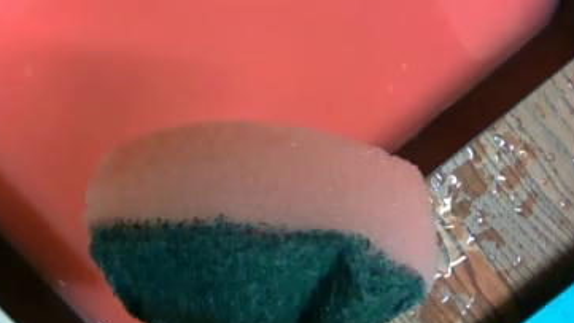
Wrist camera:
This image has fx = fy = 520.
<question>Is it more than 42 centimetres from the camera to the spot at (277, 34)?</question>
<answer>nope</answer>
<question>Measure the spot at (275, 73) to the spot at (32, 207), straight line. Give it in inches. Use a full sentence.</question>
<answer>The vector from the spot at (275, 73) to the spot at (32, 207) has a length of 4.7 inches.</answer>
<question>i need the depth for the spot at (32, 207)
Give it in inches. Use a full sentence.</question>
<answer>The spot at (32, 207) lies at roughly 8.3 inches from the camera.</answer>
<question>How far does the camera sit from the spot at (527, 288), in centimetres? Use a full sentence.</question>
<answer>Relative to the camera, the spot at (527, 288) sits at a depth of 26.3 centimetres.</answer>
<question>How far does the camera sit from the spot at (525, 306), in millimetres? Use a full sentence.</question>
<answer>From the lens, the spot at (525, 306) is about 264 millimetres away.</answer>
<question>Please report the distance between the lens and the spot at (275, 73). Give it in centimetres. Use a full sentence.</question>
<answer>The camera sees the spot at (275, 73) at a depth of 22.6 centimetres.</answer>
